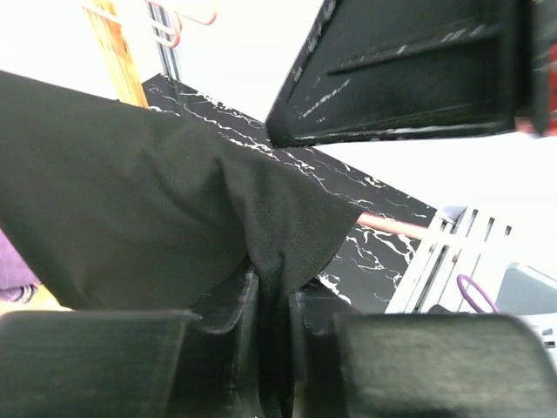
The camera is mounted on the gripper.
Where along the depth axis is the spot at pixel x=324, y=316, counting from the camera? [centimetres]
7.7

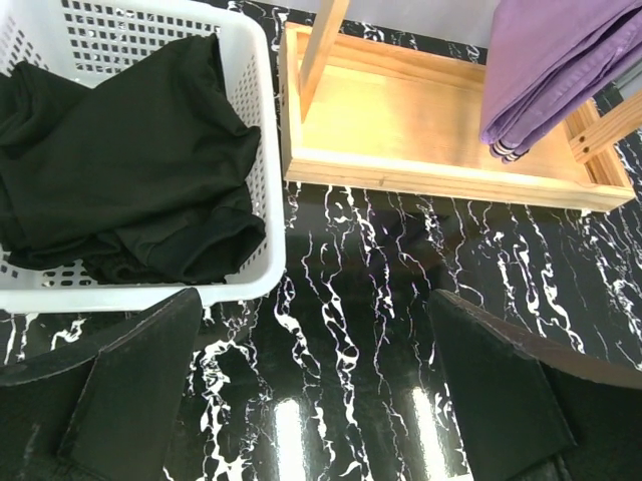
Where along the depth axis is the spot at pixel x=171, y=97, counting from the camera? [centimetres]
38.7

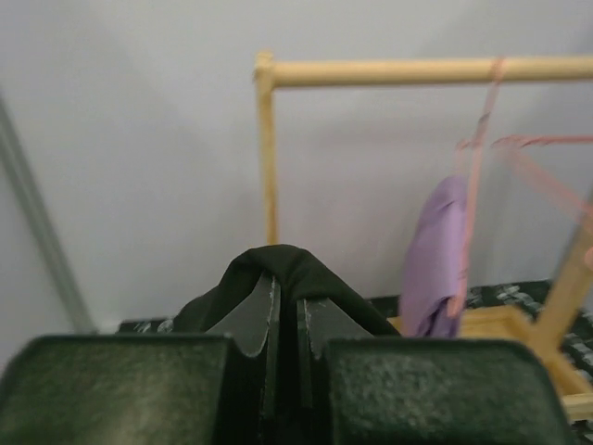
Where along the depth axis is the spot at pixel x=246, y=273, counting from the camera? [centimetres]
14.0

